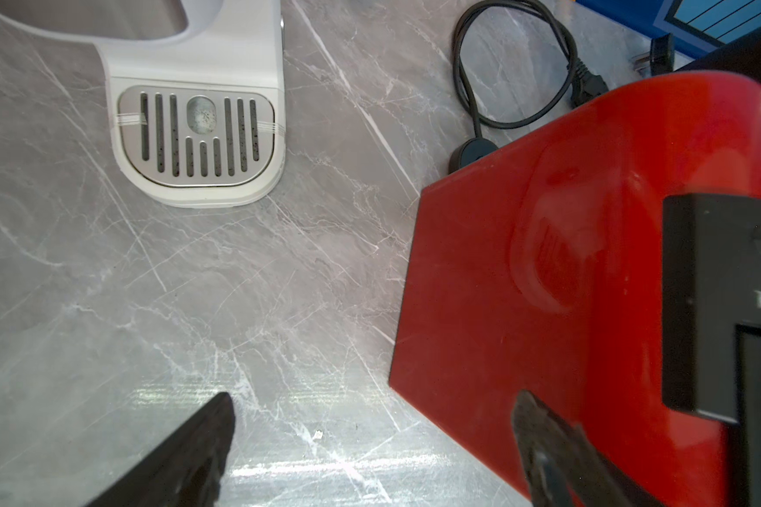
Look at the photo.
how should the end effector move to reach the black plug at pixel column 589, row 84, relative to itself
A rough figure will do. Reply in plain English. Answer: 26 centimeters to the right, 9 centimeters up and 33 centimeters forward from the fingertips.
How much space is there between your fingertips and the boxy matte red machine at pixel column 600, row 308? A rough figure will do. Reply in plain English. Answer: Estimated at 10 centimeters.
